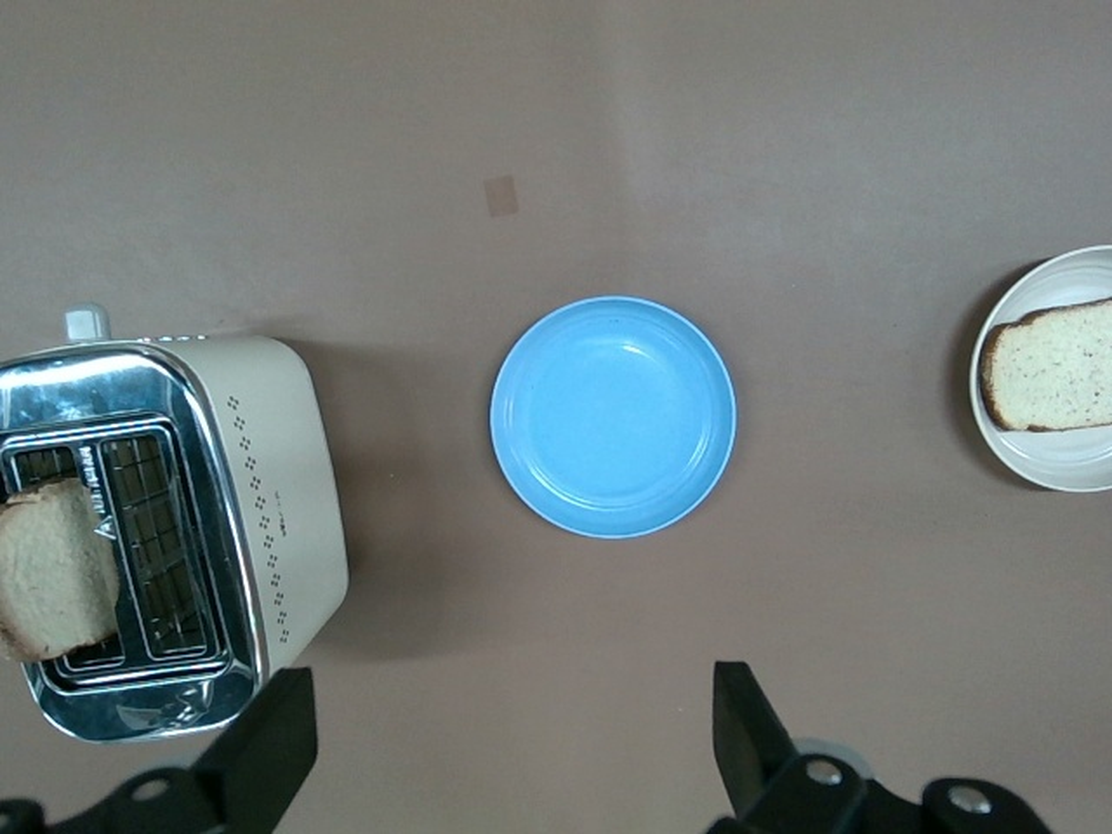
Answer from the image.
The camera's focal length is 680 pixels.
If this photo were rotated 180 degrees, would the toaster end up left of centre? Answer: no
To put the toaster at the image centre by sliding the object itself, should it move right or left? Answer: right
